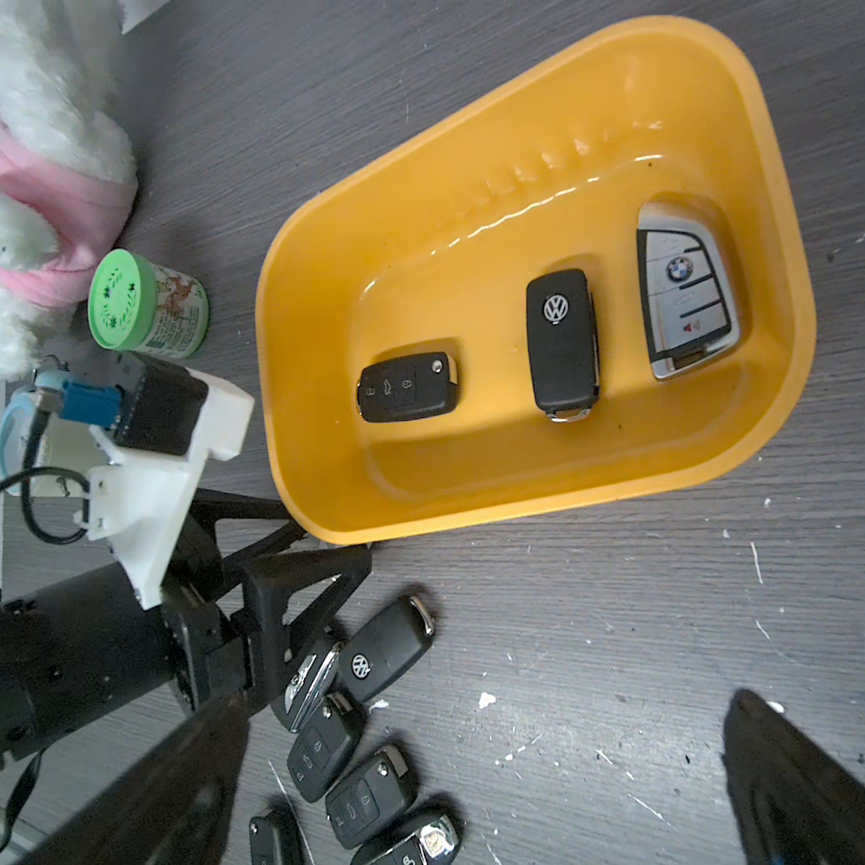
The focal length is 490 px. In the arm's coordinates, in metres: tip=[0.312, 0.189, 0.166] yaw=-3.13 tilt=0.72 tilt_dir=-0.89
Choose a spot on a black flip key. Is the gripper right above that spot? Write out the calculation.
Black flip key: pixel (409, 386)
Where the gripper would land: (656, 574)
Offset right in the image ≈ -0.127 m
Offset up in the image ≈ 0.088 m
Image right, in the arm's axes = (cos(yaw), sin(yaw)) = (cos(-3.13), sin(-3.13)) = (-1.000, -0.012)
Image up, in the arm's axes = (-sin(yaw), cos(yaw)) = (0.012, -1.000)
Move = offset right * image right + offset up * image up = -0.127 * (-1.000, -0.012) + 0.088 * (0.012, -1.000) = (0.128, -0.086) m
Target = tip + move = (0.312, 0.189) + (0.128, -0.086) = (0.440, 0.103) m
Distance to move = sqrt(0.128^2 + (-0.086)^2) = 0.154 m
Lined up (within 0.02 m)? 0.154 >= 0.02, so no
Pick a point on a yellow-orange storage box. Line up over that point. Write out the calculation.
Yellow-orange storage box: pixel (575, 186)
Where the gripper would land: (656, 574)
Offset right in the image ≈ -0.034 m
Offset up in the image ≈ 0.179 m
Image right, in the arm's axes = (cos(yaw), sin(yaw)) = (cos(-3.13), sin(-3.13)) = (-1.000, -0.012)
Image up, in the arm's axes = (-sin(yaw), cos(yaw)) = (0.012, -1.000)
Move = offset right * image right + offset up * image up = -0.034 * (-1.000, -0.012) + 0.179 * (0.012, -1.000) = (0.036, -0.179) m
Target = tip + move = (0.312, 0.189) + (0.036, -0.179) = (0.348, 0.010) m
Distance to move = sqrt(0.036^2 + (-0.179)^2) = 0.183 m
Lined up already (within 0.02 m)? 0.183 >= 0.02, so no
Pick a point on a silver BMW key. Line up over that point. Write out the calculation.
Silver BMW key: pixel (690, 301)
Where the gripper would land: (656, 574)
Offset right in the image ≈ 0.020 m
Offset up in the image ≈ 0.114 m
Image right, in the arm's axes = (cos(yaw), sin(yaw)) = (cos(-3.13), sin(-3.13)) = (-1.000, -0.012)
Image up, in the arm's axes = (-sin(yaw), cos(yaw)) = (0.012, -1.000)
Move = offset right * image right + offset up * image up = 0.020 * (-1.000, -0.012) + 0.114 * (0.012, -1.000) = (-0.019, -0.114) m
Target = tip + move = (0.312, 0.189) + (-0.019, -0.114) = (0.293, 0.075) m
Distance to move = sqrt((-0.019)^2 + (-0.114)^2) = 0.116 m
Lined up already (within 0.02 m)? 0.116 >= 0.02, so no
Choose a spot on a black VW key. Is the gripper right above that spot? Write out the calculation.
Black VW key: pixel (564, 340)
Where the gripper would land: (656, 574)
Offset right in the image ≈ -0.037 m
Offset up in the image ≈ 0.103 m
Image right, in the arm's axes = (cos(yaw), sin(yaw)) = (cos(-3.13), sin(-3.13)) = (-1.000, -0.012)
Image up, in the arm's axes = (-sin(yaw), cos(yaw)) = (0.012, -1.000)
Move = offset right * image right + offset up * image up = -0.037 * (-1.000, -0.012) + 0.103 * (0.012, -1.000) = (0.038, -0.103) m
Target = tip + move = (0.312, 0.189) + (0.038, -0.103) = (0.350, 0.086) m
Distance to move = sqrt(0.038^2 + (-0.103)^2) = 0.110 m
Lined up (within 0.02 m)? 0.110 >= 0.02, so no
